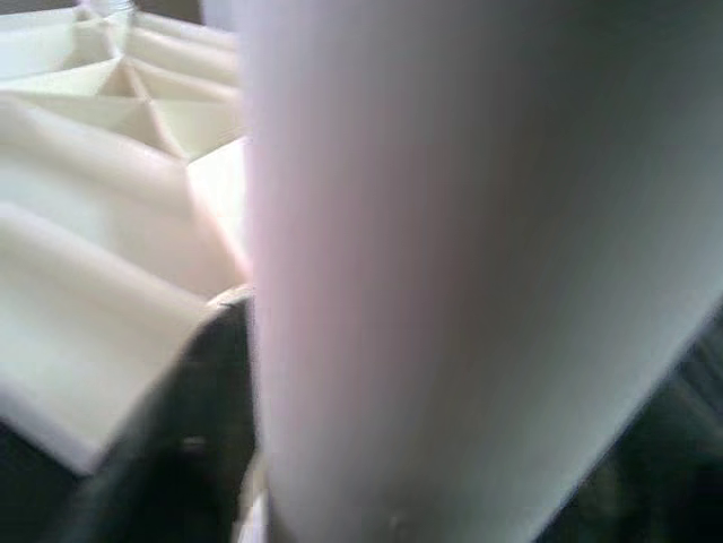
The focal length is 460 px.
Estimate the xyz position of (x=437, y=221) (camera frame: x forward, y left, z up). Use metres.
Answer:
(0.047, -0.008, 0.004)

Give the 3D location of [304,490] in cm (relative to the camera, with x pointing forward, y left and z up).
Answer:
(6.2, 0.8, -3.1)

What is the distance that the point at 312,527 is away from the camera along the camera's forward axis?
0.206ft

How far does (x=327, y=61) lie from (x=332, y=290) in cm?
2.5

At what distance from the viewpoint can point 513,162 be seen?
0.140ft

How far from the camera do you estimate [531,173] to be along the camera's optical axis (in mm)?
43

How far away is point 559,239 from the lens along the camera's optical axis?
0.046 meters

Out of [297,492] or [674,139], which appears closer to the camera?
[674,139]

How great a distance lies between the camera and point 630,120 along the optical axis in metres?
0.041

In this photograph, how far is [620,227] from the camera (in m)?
0.046

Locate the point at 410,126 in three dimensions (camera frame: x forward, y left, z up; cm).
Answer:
(4.4, -0.5, 1.3)

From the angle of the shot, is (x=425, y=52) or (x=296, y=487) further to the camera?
(x=296, y=487)

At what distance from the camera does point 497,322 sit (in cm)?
5.2

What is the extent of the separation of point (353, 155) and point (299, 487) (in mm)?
45

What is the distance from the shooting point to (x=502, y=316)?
51 mm

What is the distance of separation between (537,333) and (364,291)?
20mm

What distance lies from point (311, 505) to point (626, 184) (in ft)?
0.179

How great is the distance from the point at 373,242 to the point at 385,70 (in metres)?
0.017

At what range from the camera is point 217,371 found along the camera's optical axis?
6.5 centimetres

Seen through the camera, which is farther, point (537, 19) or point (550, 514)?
point (550, 514)
